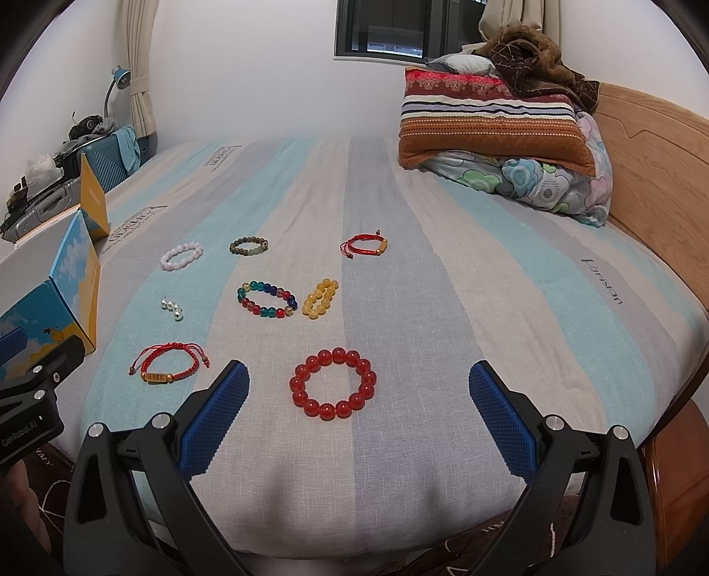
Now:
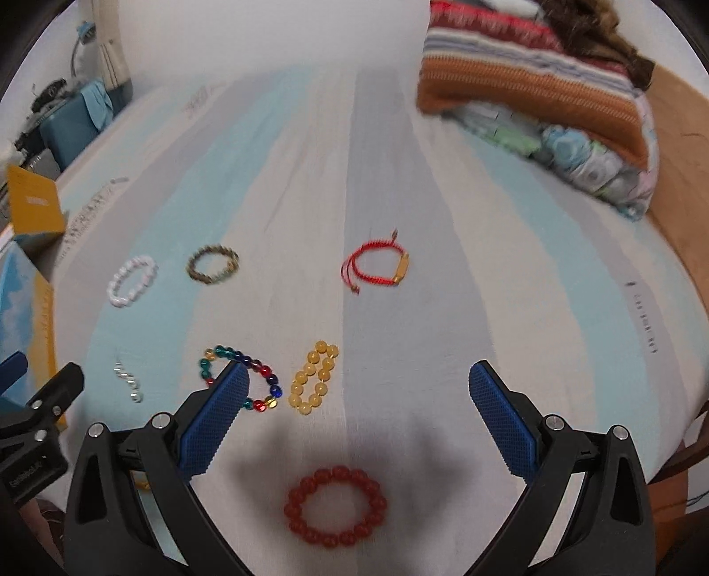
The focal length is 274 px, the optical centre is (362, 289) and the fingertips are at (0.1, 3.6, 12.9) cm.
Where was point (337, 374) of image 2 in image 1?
[337, 297]
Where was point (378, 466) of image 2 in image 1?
[368, 351]
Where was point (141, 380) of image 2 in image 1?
[183, 308]
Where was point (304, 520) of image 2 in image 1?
[306, 392]
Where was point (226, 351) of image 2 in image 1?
[258, 284]
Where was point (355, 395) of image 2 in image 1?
[350, 309]
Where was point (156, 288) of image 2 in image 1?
[201, 260]
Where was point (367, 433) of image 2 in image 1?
[358, 329]
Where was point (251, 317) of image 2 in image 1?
[277, 270]
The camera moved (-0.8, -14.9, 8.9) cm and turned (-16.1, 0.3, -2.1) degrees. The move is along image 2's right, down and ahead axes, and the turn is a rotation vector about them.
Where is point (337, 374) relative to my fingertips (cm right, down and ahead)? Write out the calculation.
Same point in image 1: (337, 297)
Lens distortion: small
Corrected for the turn = (337, 297) rotated by (16.1, -0.3, 2.1) degrees = (336, 218)
Shift in y = 218 − 374 = -156 px
Pixels from centre = 218 − 289 = -71 px
Depth = (focal length × move down − pixels from centre × move ahead) ÷ shift = (274 × (-14.9) − (-71) × 8.9) ÷ (-156) = (-4082.6 − (-631.9)) ÷ (-156) = -3450.7 ÷ (-156) = 22.1 cm
Right of the camera ≈ -2.1 cm
Down from the camera ≈ 7.1 cm
From the fingertips = (right, down, depth) − fingertips = (-2.1, 7.1, 22.1) − (0.1, 3.6, 12.9) = (-2.2, 3.5, 9.2) cm
Would closing now pinch that exact spot? no
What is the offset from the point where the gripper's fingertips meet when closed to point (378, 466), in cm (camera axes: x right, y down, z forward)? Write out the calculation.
Same point in image 1: (368, 351)
Lens distortion: too large to triangulate
Estimated depth ≈ 17.7 cm
Right of the camera ≈ 1.3 cm
Down from the camera ≈ 13.5 cm
From the fingertips = (right, down, depth) − fingertips = (1.3, 13.5, 17.7) − (0.1, 3.6, 12.9) = (1.2, 9.9, 4.8) cm
Would closing now pinch that exact spot? no
